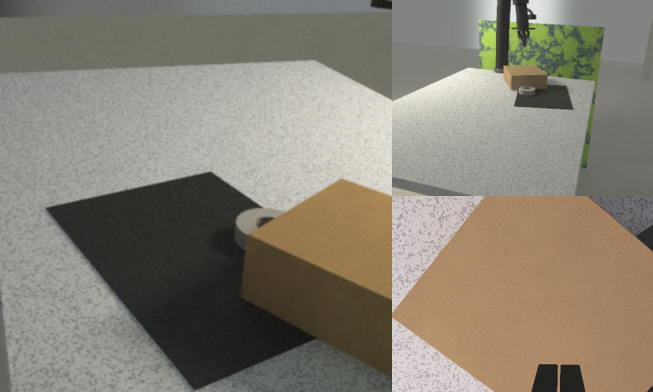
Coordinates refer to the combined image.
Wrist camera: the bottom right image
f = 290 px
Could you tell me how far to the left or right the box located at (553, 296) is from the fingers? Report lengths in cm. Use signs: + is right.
-0.5
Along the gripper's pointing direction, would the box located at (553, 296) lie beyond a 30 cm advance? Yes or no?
No
